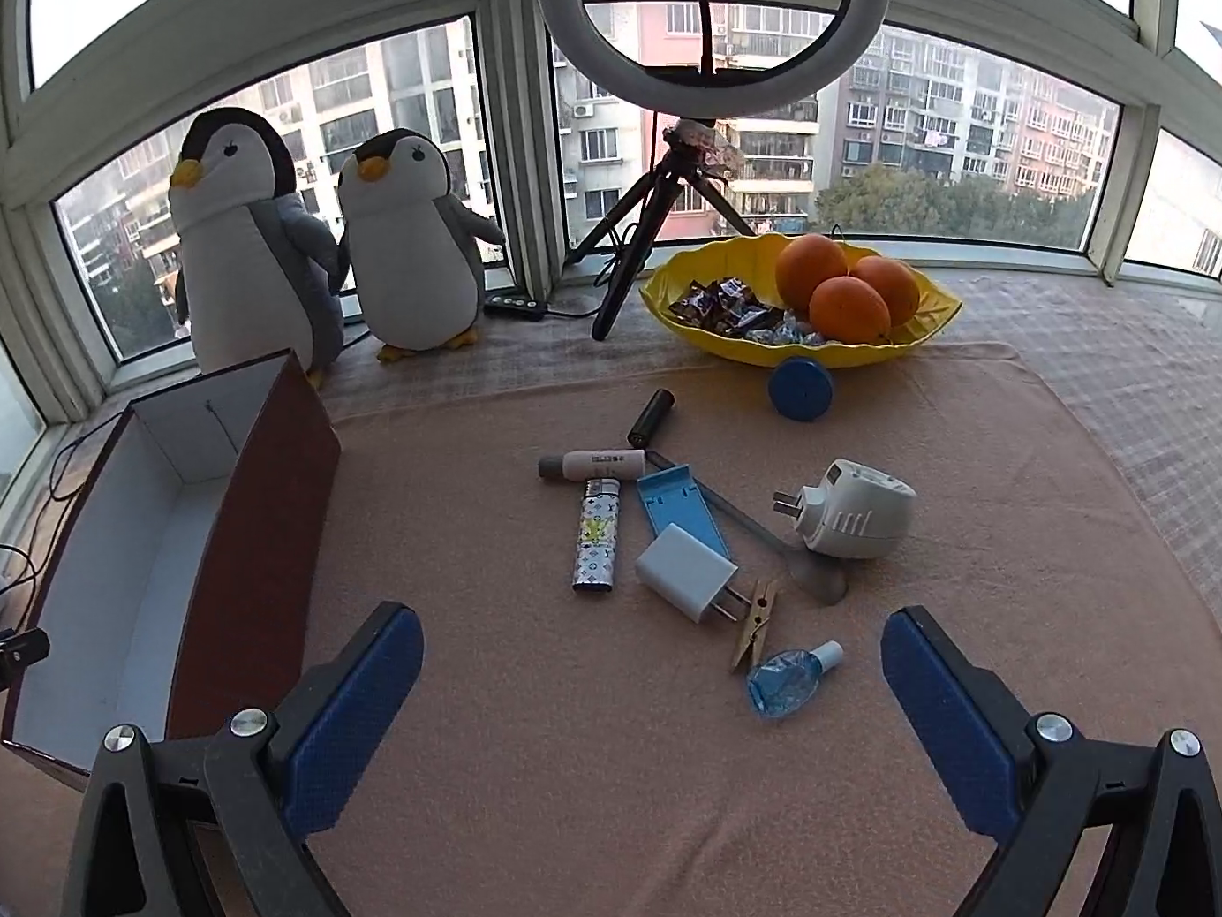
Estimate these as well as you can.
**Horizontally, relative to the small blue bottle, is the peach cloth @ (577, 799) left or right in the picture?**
Left.

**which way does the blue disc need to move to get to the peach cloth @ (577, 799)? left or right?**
Left.

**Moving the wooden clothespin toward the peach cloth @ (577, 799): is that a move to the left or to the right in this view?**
Left.

